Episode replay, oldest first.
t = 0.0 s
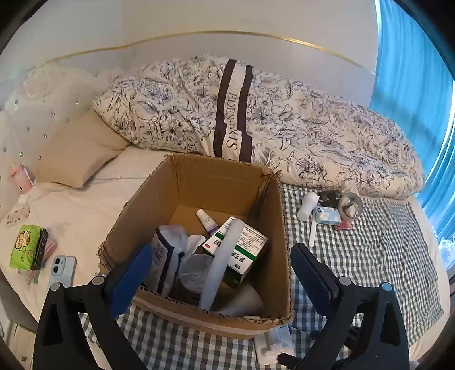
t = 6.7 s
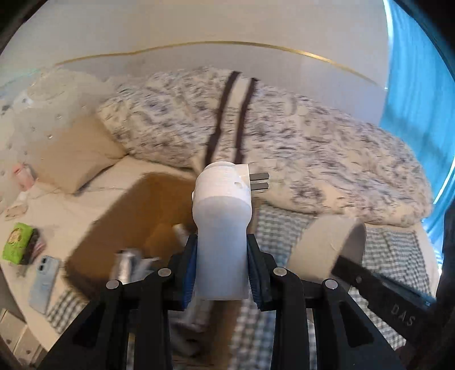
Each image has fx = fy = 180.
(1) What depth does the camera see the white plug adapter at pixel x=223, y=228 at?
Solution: 11.0 cm
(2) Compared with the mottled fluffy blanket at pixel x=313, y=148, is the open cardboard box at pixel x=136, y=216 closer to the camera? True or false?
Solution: true
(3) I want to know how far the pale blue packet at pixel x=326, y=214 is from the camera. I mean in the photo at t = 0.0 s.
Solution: 40.6 cm
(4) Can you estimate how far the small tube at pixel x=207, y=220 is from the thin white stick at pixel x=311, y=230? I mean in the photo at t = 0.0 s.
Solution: 26.4 cm
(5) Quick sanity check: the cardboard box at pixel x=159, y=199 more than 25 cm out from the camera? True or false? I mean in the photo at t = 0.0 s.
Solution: true
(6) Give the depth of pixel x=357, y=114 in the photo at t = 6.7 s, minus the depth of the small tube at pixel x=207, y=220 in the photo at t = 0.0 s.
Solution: 47.6 cm
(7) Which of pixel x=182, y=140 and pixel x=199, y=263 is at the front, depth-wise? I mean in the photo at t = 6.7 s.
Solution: pixel x=199, y=263
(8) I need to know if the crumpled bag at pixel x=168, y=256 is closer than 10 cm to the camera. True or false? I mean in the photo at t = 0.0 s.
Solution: false
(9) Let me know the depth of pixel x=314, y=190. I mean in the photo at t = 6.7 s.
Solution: 46.1 cm
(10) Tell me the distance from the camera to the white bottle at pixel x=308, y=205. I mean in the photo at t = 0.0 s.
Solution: 42.8 cm
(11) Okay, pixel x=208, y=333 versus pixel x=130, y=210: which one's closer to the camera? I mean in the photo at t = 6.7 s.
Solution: pixel x=208, y=333
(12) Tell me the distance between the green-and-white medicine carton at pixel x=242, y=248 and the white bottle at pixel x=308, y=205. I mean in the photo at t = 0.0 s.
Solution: 27.3 cm
